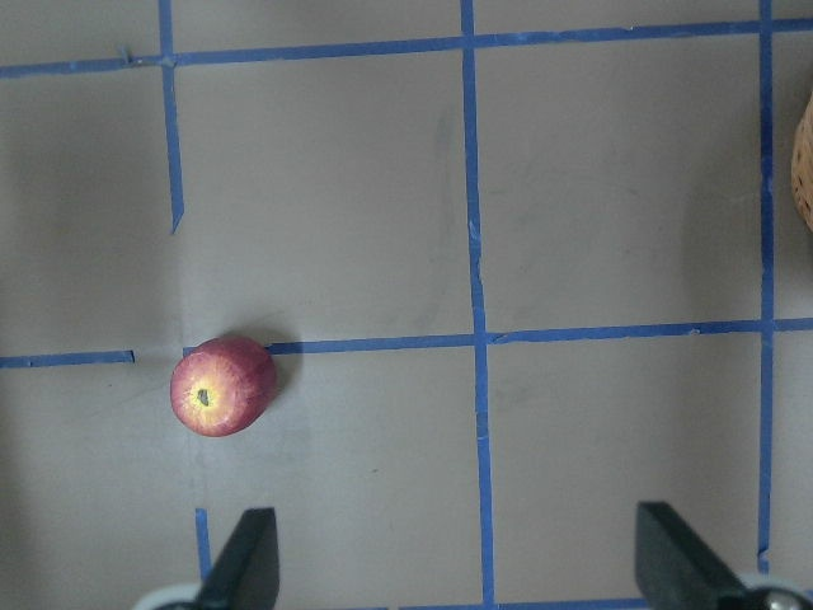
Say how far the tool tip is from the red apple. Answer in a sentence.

The fingertips are 0.310 metres from the red apple.

